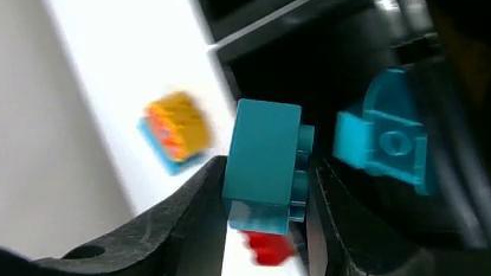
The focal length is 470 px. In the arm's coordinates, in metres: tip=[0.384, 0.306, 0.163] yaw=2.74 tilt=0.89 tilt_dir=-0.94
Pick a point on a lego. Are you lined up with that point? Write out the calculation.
Lego: at (265, 187)
Going straight down, the gripper lands at: (470, 63)
Error right in the picture ≈ 0.014 m (as if seen from straight overhead; perspective puts the point's pixel left of the landing spot)
Error up in the picture ≈ 0.005 m (as if seen from straight overhead; perspective puts the point's pixel below the landing spot)
Picture right, in the arm's axes = (cos(yaw), sin(yaw)) = (cos(2.74), sin(2.74)) = (-0.920, 0.391)
Picture up, in the arm's axes = (-sin(yaw), cos(yaw)) = (-0.391, -0.920)
Move = error right * picture right + error up * picture up = 0.014 * (-0.920, 0.391) + 0.005 * (-0.391, -0.920) = (-0.015, 0.001) m
Target = tip + move = (0.384, 0.306) + (-0.015, 0.001) = (0.369, 0.307) m
Length of the move = sqrt((-0.015)^2 + 0.001^2) = 0.015 m
Lined up (within 0.02 m)? 0.015 < 0.02, so yes
